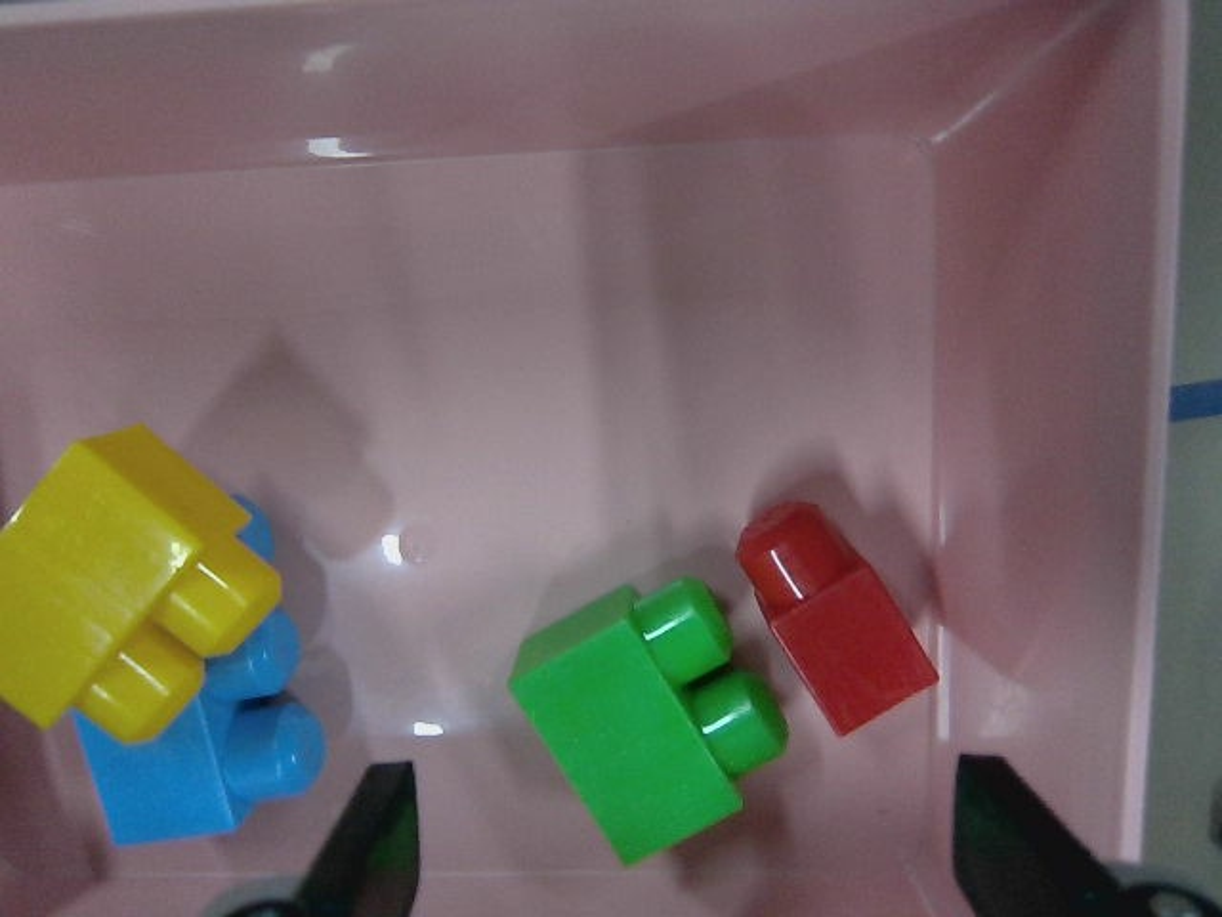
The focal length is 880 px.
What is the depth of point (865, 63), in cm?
19.0
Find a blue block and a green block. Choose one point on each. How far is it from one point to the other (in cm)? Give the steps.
Blue block: at (239, 749), depth ~ 24.2 cm
Green block: at (652, 726), depth ~ 23.4 cm
Offset in the image plane ~ 11.3 cm
Depth offset = 24.2 - 23.4 = 0.8 cm
Total distance = sqrt(offset in the image plane**2 + depth offset**2) = sqrt(11.3**2 + 0.8**2) = 11.3 cm
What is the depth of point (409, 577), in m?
0.262
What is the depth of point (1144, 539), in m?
0.156
